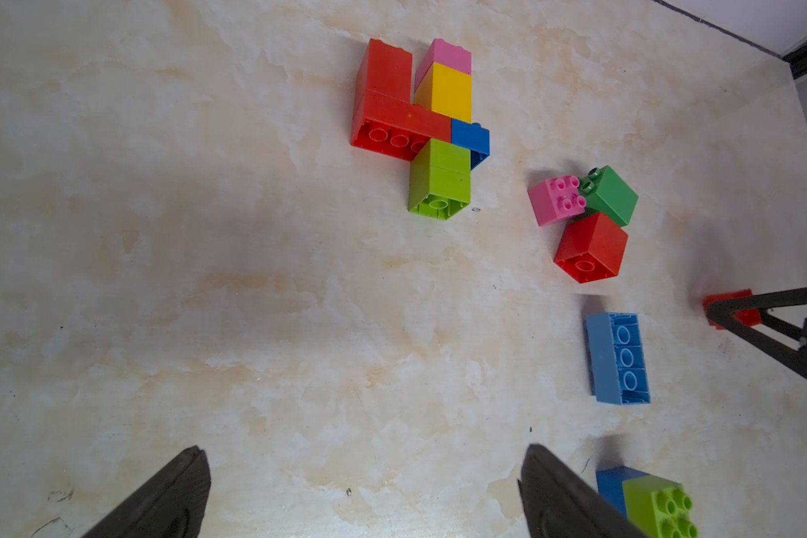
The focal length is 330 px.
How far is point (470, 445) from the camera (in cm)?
22.4
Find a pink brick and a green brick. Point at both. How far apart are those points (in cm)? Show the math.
Pink brick: at (557, 200), depth ≈ 26.4 cm
Green brick: at (609, 194), depth ≈ 26.6 cm
Offset in the image plane ≈ 4.3 cm
Depth offset = 26.6 − 26.4 = 0.2 cm
Straight-line distance = √(offset in the image plane² + depth offset²) = √(4.3² + 0.2²) = 4.3 cm
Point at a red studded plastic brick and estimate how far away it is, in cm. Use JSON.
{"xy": [592, 245], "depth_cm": 25.0}
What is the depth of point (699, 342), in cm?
31.4
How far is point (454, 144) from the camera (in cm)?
22.6
